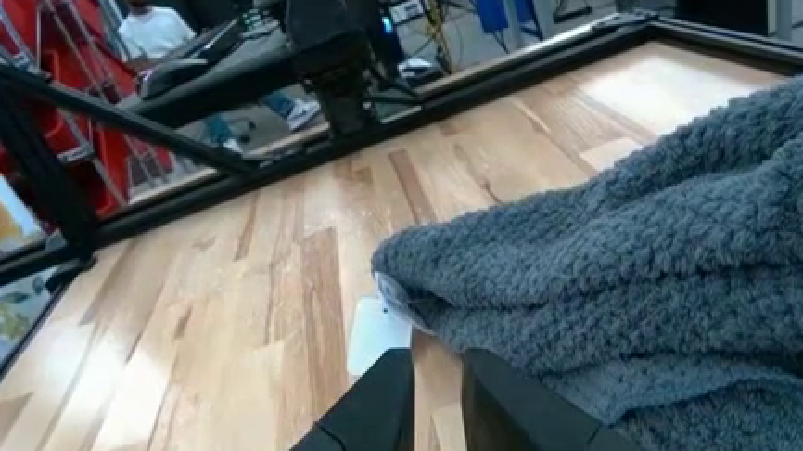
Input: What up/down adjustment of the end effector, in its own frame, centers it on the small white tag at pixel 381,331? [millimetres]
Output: down by 105 millimetres
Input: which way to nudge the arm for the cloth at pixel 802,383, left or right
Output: right
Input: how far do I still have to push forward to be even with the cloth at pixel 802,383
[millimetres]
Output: 58 millimetres
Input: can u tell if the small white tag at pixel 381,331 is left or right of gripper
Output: left
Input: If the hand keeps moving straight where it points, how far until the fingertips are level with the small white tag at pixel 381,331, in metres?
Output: 0.236 metres
